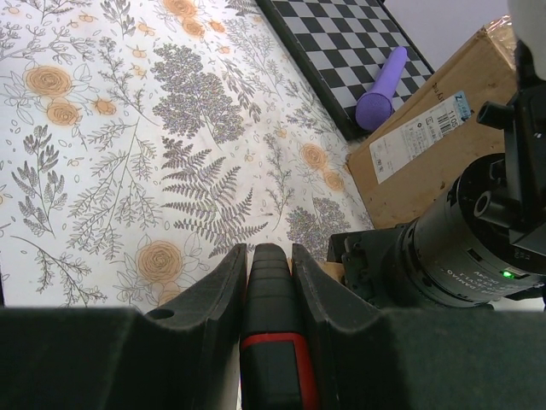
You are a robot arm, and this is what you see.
(1) Distance from camera to the spot at pixel column 283, row 150 minus distance to the spot at pixel column 18, row 92: what is it?
Solution: around 0.108 m
(2) If I drew a straight line from the spot at pixel column 149, row 190 to the spot at pixel column 283, row 150, how long would it be?
Solution: around 0.173 m
(3) Along the viewing direction, how far away is the spot at pixel column 32, row 292?
Solution: around 0.252 m
(4) i need the depth for the spot at pixel column 14, row 63
Solution: around 0.325 m
(5) If I'm looking through this camera, how far away is the spot at pixel column 144, row 225?
Solution: around 0.309 m
(6) Range to the spot at pixel column 149, row 190?
Solution: around 0.326 m
(7) distance camera the spot at pixel column 415, row 151
Solution: around 0.360 m
